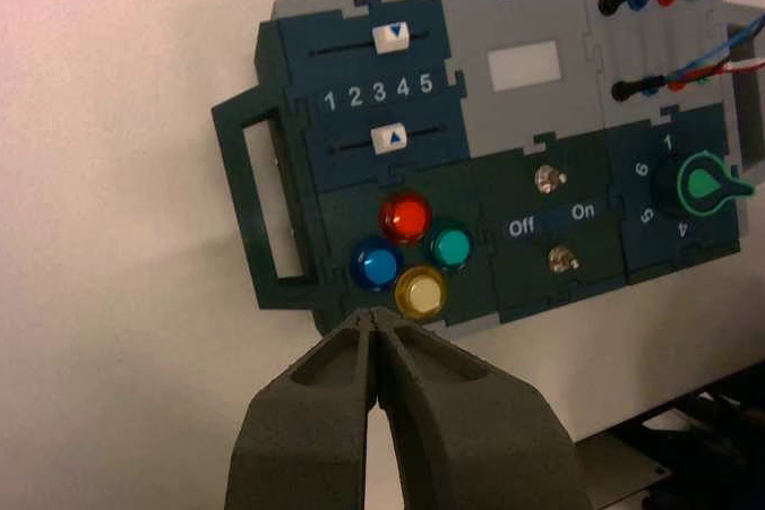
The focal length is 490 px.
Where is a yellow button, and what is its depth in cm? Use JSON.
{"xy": [420, 294], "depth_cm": 29.6}
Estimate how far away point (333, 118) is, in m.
0.283
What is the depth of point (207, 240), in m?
0.356
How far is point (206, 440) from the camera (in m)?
0.368
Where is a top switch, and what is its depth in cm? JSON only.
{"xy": [548, 178], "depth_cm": 31.2}
